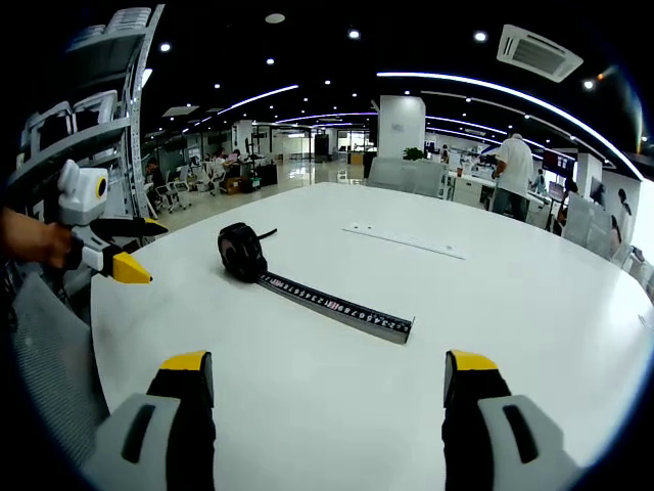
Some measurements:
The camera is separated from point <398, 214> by 0.65 m.
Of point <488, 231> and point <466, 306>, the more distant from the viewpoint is point <488, 231>.
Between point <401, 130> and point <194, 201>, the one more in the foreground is point <194, 201>.
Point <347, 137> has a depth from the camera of 5.13 m.
